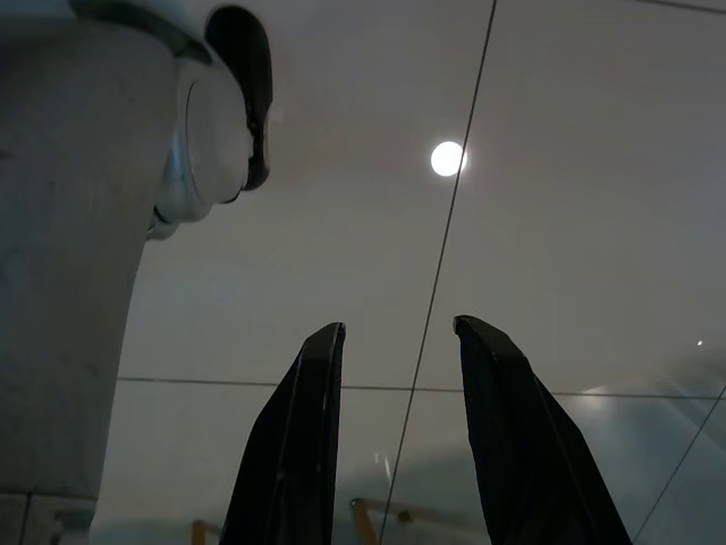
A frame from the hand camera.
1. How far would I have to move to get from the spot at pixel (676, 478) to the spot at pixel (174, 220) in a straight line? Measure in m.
approx. 1.101 m
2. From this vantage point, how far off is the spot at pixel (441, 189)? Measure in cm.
approx. 61.4 cm
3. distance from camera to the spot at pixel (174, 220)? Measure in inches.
approx. 9.3 in
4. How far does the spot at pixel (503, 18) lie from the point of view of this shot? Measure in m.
approx. 0.512 m
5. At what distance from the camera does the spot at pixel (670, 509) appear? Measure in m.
approx. 0.943 m
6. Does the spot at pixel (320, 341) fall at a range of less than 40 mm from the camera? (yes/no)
no
